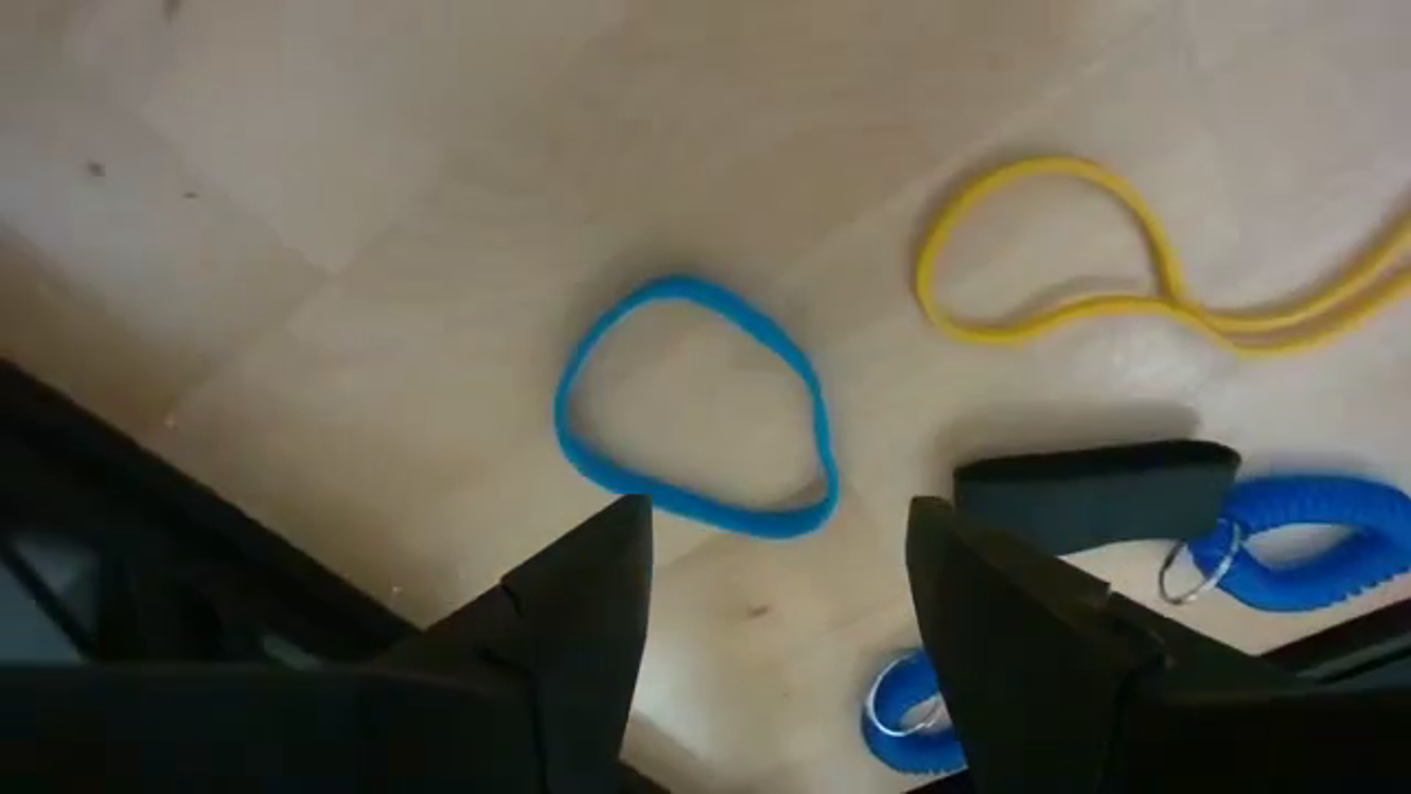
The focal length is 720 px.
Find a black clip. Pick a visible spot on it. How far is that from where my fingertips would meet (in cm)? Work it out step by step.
Where the fingertips would meet: pixel (778, 528), depth ≈ 11.0 cm
Black clip: pixel (1096, 486), depth ≈ 14.7 cm
Ahead = object depth - fingertip depth = 14.7 - 11.0 = 3.7 cm
Right of the fingertips ≈ 7.0 cm
Down from the fingertips ≈ -0.2 cm
Total distance = √(ahead² + right² + down²) = √(3.7² + 7.0² + (-0.2)²) = 7.9 cm
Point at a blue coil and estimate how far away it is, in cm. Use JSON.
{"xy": [1304, 541], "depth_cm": 17.4}
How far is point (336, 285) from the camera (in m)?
0.121
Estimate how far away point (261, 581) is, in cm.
14.7
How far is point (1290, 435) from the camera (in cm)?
15.8
